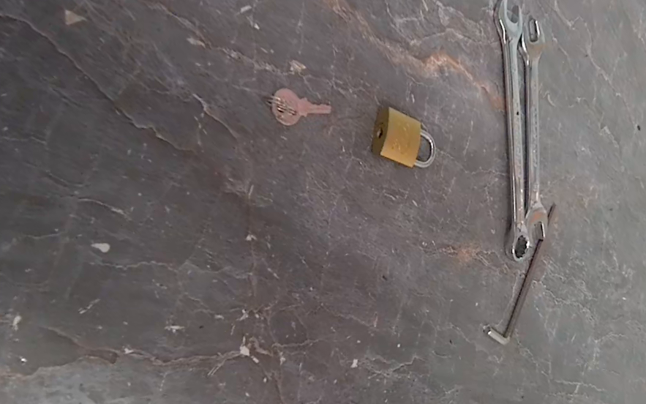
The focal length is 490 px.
### Which is farther away in this picture, the spot at (628, 283) or the spot at (324, 257)? Tell me briefly.
Probably the spot at (628, 283).

### Which is farther away in this picture, the spot at (201, 133) or the spot at (36, 117)? Tell me briefly.
Probably the spot at (201, 133).

### Which is farther away in this picture, the spot at (588, 225) or the spot at (44, 129)? Tell me briefly.
Probably the spot at (588, 225).

### I'd like the distance from the camera to the spot at (317, 96). Answer in a sentence.
It's 25 cm away.

### How far is the spot at (588, 225) away from the spot at (317, 96)? Answer in a sentence.
It comes to 28 cm.

### Say how far the spot at (324, 257) is from the spot at (36, 117). Tell me briefly.
Roughly 13 cm.

### Measure the straight-line distance from the spot at (44, 129) to the spot at (628, 283). Tell me briefly.
Estimated: 48 cm.

